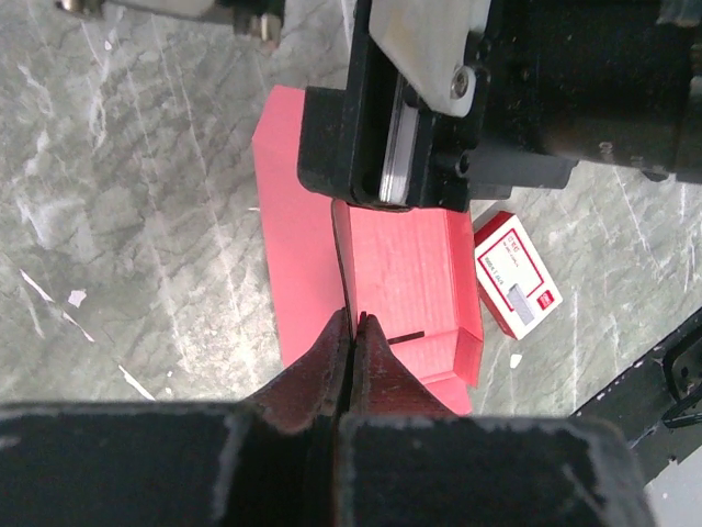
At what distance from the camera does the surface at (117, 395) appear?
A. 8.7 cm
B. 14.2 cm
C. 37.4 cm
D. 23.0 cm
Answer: D
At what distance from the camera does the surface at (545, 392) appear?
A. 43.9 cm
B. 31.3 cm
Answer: B
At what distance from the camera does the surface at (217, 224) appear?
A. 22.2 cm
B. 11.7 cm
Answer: A
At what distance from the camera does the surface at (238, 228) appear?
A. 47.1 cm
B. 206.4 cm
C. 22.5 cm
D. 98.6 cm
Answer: C
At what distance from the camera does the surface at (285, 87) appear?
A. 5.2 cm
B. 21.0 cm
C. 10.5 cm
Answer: B
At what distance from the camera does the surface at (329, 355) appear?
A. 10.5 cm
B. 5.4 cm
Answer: A
